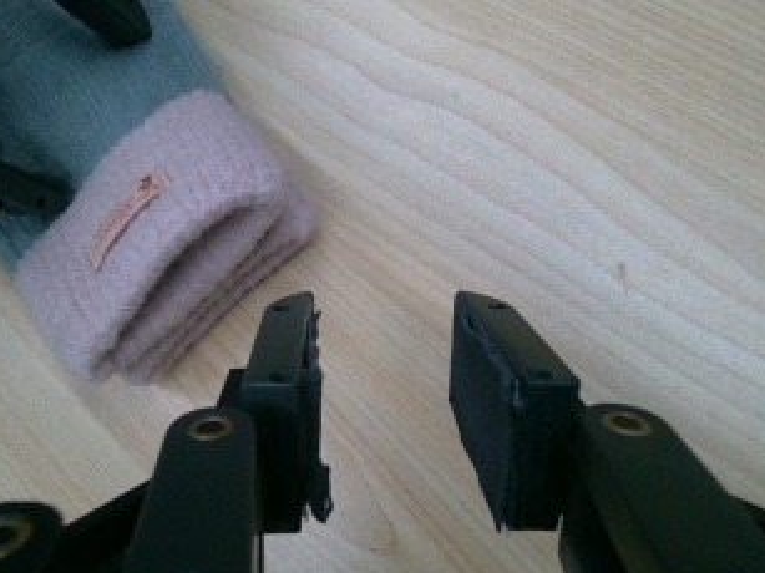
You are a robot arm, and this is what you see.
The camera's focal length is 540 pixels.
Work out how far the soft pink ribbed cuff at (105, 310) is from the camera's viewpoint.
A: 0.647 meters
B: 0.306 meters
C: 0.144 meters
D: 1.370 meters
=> C
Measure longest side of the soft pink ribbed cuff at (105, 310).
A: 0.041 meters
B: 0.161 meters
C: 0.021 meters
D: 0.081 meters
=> D
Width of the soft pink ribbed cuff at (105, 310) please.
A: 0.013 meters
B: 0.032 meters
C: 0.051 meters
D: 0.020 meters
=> C
